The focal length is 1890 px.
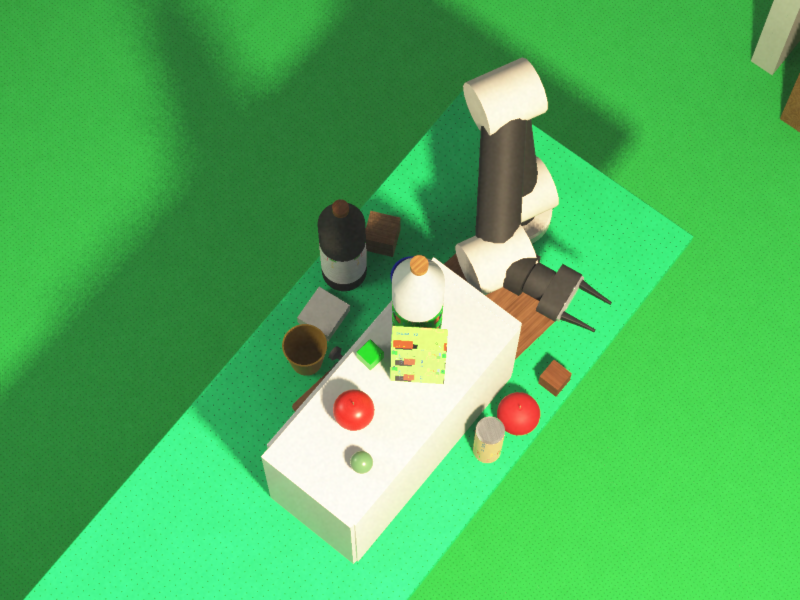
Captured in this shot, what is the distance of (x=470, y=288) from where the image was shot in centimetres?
338.8

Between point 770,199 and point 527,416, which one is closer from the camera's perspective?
point 527,416

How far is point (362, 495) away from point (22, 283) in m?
1.400

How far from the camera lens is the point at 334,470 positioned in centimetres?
326.9

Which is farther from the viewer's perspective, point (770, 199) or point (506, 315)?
point (770, 199)

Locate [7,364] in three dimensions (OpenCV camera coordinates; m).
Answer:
(-0.885, 0.145, 4.270)

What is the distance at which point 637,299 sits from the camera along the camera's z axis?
144.91 inches

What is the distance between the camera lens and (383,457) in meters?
3.278

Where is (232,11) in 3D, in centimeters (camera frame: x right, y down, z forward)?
(-40.6, -69.9, 459.1)

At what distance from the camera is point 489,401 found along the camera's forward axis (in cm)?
359.2

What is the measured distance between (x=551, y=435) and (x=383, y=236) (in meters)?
0.793

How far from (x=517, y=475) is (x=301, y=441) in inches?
39.63

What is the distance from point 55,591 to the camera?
347.3cm

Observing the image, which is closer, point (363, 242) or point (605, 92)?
point (363, 242)

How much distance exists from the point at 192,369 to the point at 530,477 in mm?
796

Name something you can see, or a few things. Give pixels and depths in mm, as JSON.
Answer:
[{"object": "cube", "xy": [554, 378], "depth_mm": 3577}, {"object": "cup", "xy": [305, 348], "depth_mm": 3637}]

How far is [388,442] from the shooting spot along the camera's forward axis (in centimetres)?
328.7

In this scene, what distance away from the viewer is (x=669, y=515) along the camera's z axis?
4.156 m
